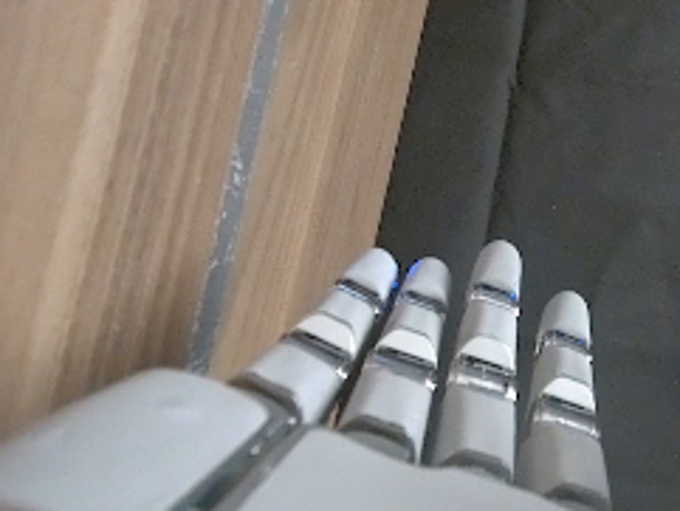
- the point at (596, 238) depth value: 44.9cm
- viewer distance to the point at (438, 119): 48.1cm
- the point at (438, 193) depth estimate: 47.7cm
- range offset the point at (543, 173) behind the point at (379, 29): 7.9cm
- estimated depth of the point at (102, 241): 18.3cm
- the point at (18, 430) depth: 16.8cm
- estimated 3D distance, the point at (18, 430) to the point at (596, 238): 38.9cm
